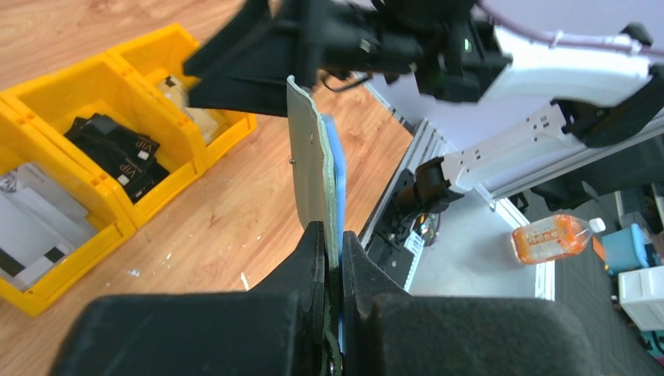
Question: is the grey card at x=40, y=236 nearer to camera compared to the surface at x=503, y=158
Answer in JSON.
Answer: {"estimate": true}

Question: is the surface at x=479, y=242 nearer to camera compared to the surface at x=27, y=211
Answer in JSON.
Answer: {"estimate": false}

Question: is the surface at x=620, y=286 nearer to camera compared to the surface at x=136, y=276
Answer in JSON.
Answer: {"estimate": false}

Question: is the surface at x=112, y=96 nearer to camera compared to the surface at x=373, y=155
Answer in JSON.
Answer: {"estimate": true}

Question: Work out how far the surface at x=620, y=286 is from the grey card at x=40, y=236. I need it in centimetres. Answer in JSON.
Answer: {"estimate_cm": 424.6}

